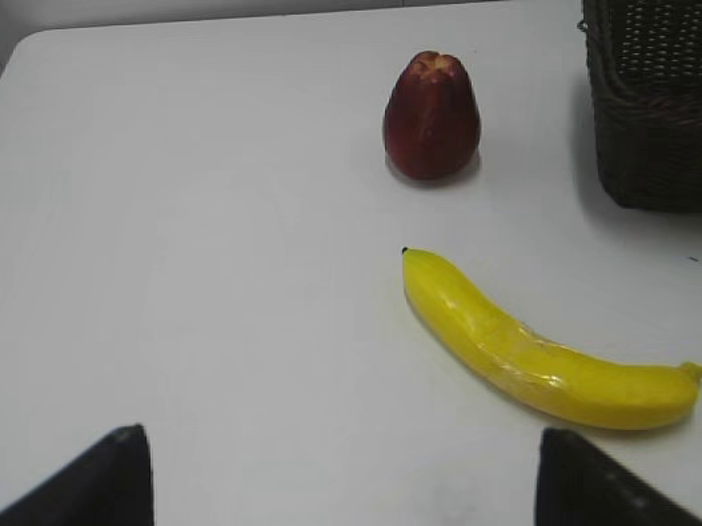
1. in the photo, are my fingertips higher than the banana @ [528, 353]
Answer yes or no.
No
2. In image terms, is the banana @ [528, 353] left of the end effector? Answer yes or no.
No
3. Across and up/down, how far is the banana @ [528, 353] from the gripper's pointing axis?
Right by 4.1 inches / down by 3.2 inches
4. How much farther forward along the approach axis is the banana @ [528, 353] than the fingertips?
~9.0 inches
